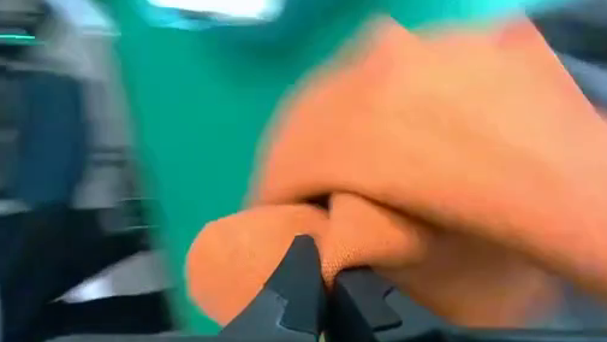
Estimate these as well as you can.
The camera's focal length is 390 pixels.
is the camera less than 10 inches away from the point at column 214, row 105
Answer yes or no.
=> no
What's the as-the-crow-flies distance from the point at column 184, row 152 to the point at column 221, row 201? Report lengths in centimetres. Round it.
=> 10 centimetres
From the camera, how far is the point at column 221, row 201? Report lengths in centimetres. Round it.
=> 51 centimetres
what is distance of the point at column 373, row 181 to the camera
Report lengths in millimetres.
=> 106 millimetres
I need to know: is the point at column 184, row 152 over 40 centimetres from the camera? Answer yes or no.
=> yes
